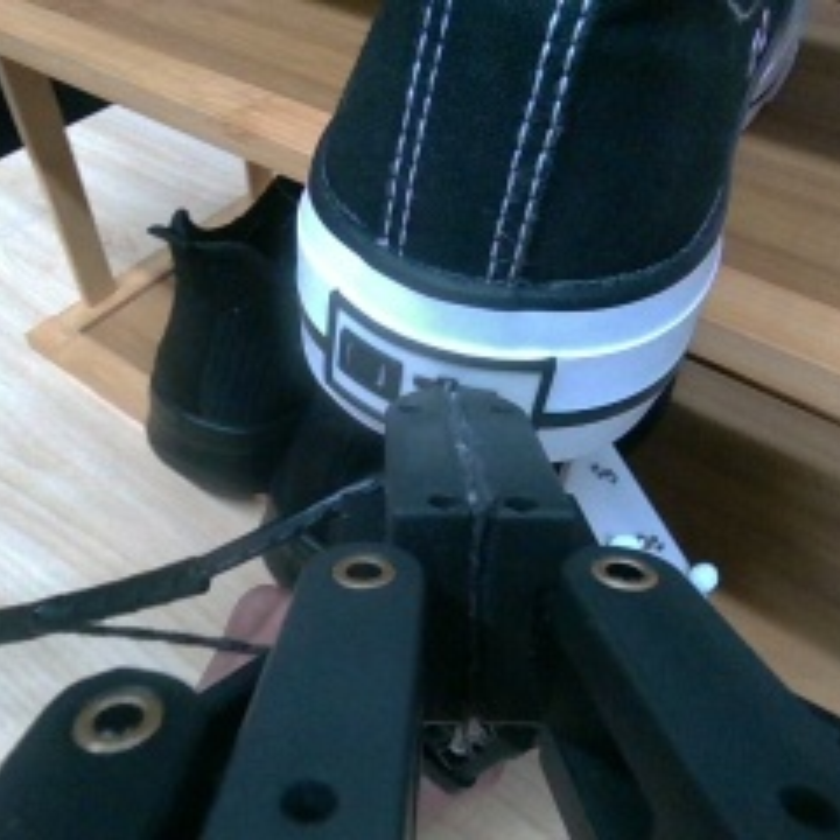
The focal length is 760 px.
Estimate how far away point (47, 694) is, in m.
0.291
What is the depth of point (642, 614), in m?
0.067
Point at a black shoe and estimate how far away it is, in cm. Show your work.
Location: (229, 397)
Edges: (227, 491), (232, 222)
Apparent size = sqrt((232 - 227)**2 + (491 - 222)**2) = 269 px
Physical size ~ 11.5 cm
Depth = focal length * physical size / apparent size = 760 * 11.5 / 269 = 32.5 cm
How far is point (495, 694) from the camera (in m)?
0.084
